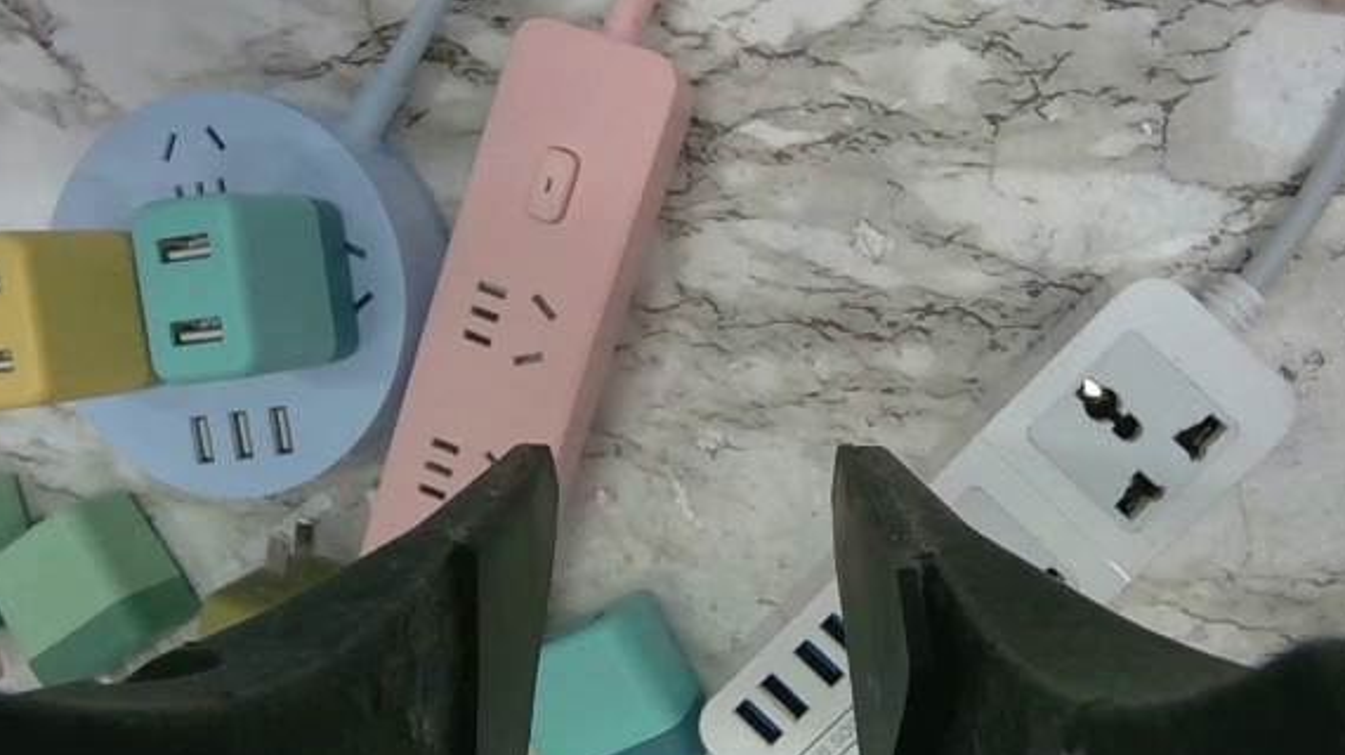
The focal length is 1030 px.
(1) An arm moving in from the image's right side grabs the first object it reaches horizontally. Which is it, the teal plug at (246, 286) or the pink power strip at (593, 107)?
Solution: the pink power strip
(2) If the arm slides the white power strip at (1150, 414) to the left in the image, does that move it away from or toward the teal plug?
Solution: toward
(3) Sliding the pink power strip at (593, 107) away from the white power strip at (1150, 414)? Push it right or left, as the camera sees it?
Solution: left
(4) Discarding the one that sits higher in the picture, which of the teal plug or the pink power strip at (593, 107) is kept?
Solution: the teal plug
